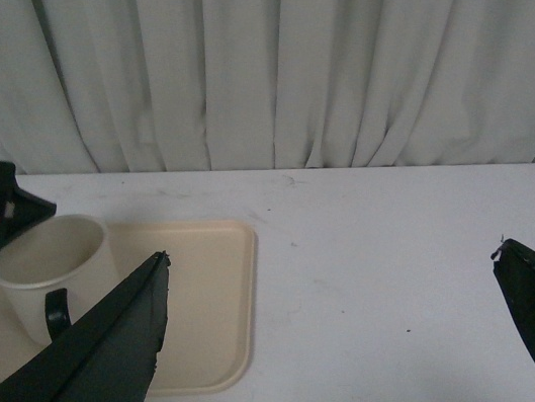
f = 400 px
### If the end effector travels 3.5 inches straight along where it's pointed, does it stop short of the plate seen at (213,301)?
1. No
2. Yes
2

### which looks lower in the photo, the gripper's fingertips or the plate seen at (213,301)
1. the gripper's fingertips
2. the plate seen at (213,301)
2

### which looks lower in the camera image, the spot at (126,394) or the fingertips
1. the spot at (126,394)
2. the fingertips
1

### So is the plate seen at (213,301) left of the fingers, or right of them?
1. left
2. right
1

